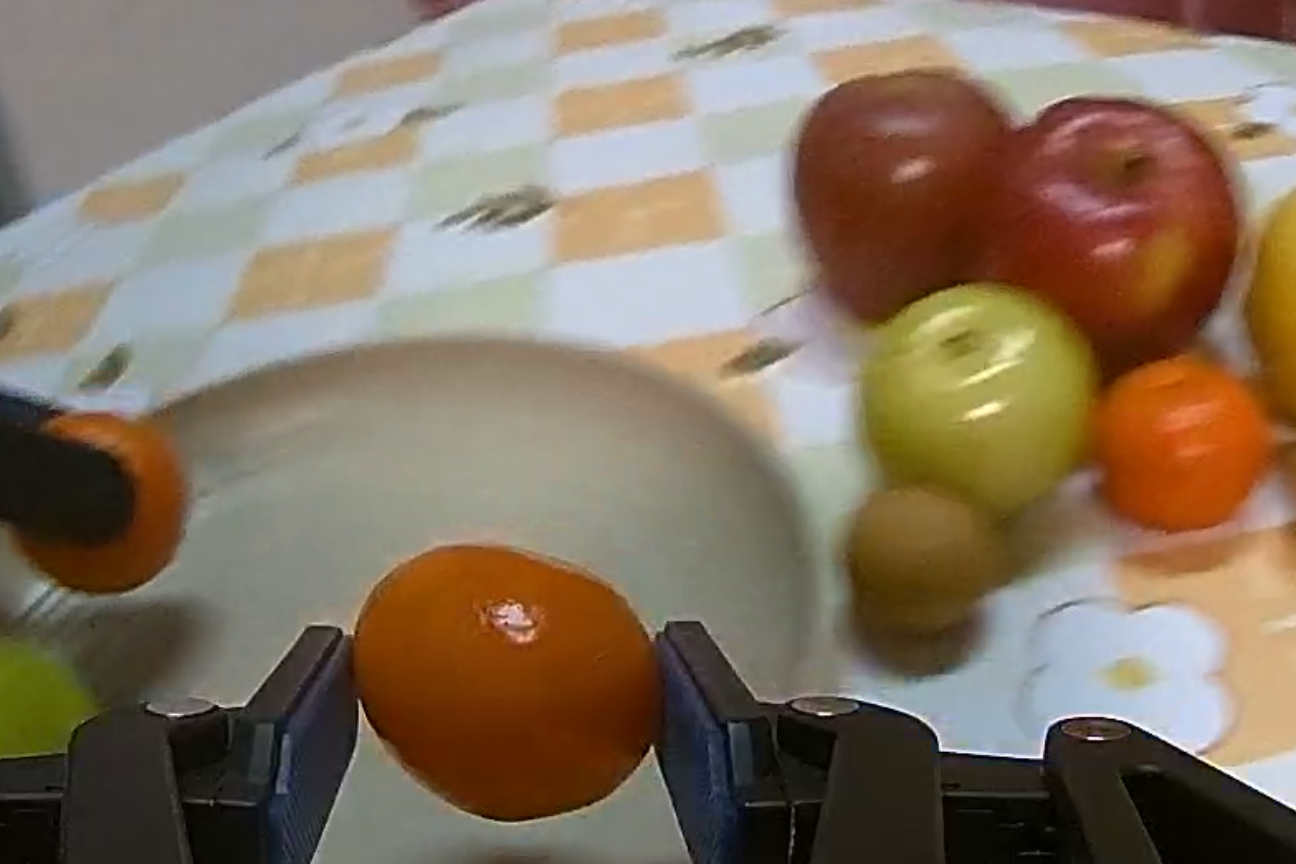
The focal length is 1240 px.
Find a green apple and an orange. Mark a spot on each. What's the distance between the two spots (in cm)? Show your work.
Green apple: at (977, 389), depth ~ 21.0 cm
Orange: at (509, 679), depth ~ 12.6 cm
Offset across the image ~ 8.9 cm
Depth offset = 21.0 - 12.6 = 8.4 cm
Straight-line distance = sqrt(offset across the image**2 + depth offset**2) = sqrt(8.9**2 + 8.4**2) = 12.2 cm
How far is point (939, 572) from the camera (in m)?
0.198
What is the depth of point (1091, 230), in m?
0.227
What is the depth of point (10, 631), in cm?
25.4
